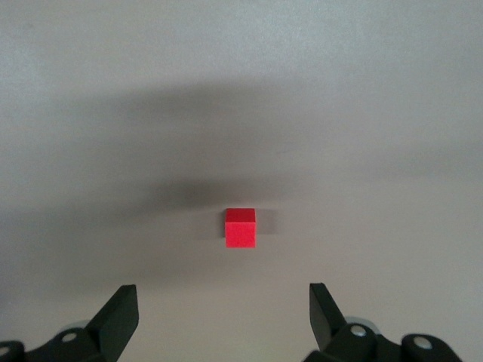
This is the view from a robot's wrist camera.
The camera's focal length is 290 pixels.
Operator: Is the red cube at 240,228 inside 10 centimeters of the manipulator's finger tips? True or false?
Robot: false
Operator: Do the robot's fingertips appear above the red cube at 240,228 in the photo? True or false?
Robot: false
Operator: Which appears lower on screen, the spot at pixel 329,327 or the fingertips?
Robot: the spot at pixel 329,327
